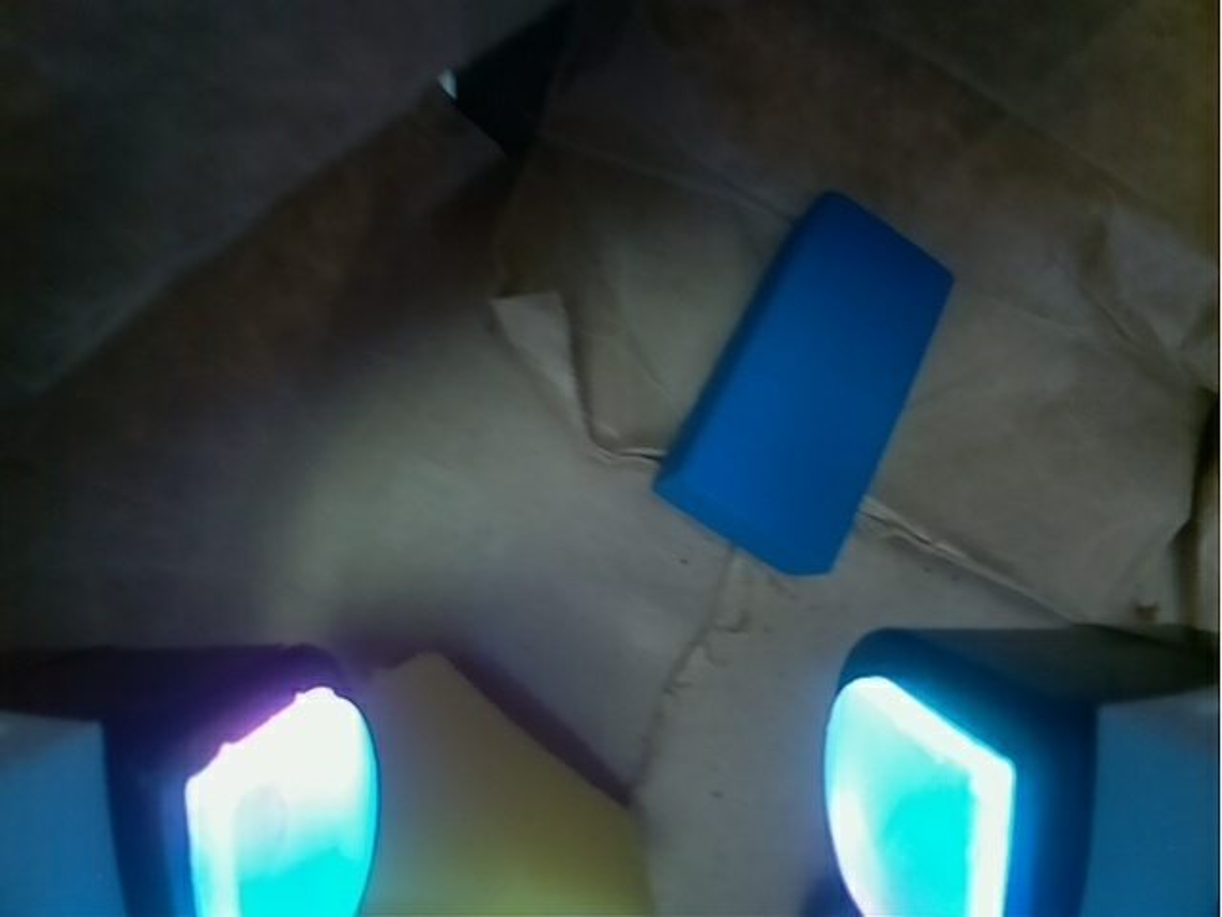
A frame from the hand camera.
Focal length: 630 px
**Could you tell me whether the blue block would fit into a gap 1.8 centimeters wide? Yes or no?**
No.

